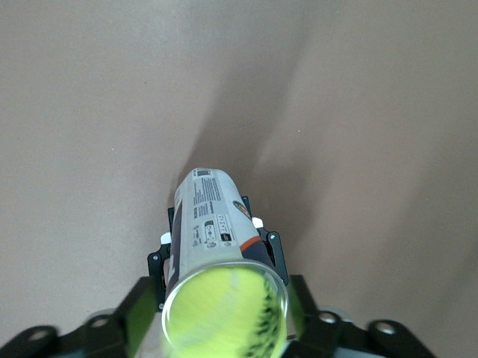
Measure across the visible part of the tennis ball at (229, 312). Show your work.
Real size ≈ 6.0 cm
Edge pixels: (167, 312), (283, 312)
Size in pixels = 283 - 167 = 116 px
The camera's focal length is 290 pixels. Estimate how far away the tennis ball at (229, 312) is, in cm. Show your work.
Depth = focal length * real size / size in pixels = 290 * 6.0 / 116 = 15.0 cm
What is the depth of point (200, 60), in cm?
31.4
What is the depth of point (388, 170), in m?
0.41
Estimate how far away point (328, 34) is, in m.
0.33
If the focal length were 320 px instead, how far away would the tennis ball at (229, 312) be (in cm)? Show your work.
Depth = focal length * real size / size in pixels = 320 * 6.0 / 116 = 16.6 cm
